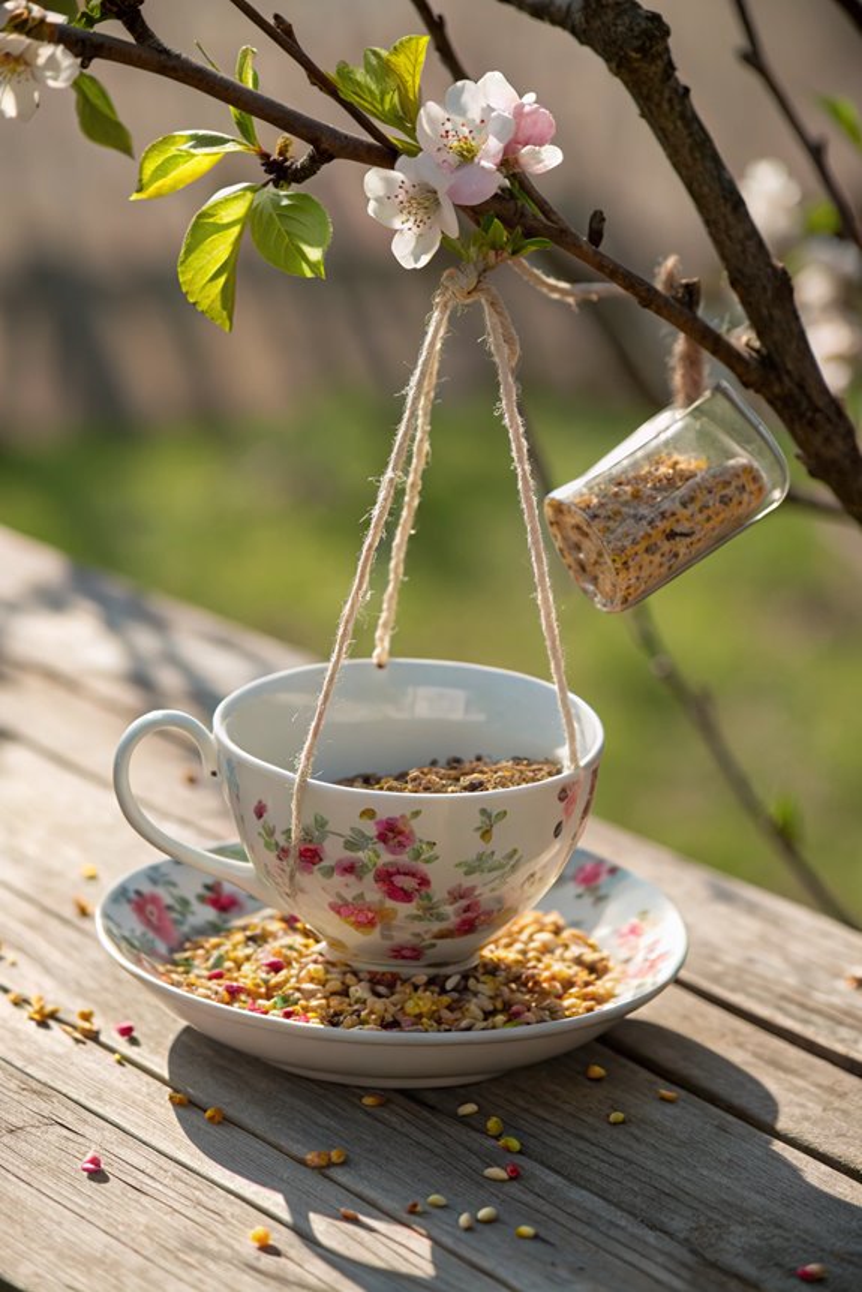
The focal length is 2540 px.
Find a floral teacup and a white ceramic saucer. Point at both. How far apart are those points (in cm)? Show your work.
Floral teacup: at (389, 835), depth ≈ 61.0 cm
White ceramic saucer: at (393, 1055), depth ≈ 60.9 cm
Gap across the image ≈ 5.3 cm
Depth gap = 61.0 − 60.9 = 0.1 cm
Distance = √(gap across the image² + depth gap²) = √(5.3² + 0.1²) = 5.3 cm
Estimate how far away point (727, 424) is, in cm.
63.2
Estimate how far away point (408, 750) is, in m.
0.687
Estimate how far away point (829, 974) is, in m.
0.705
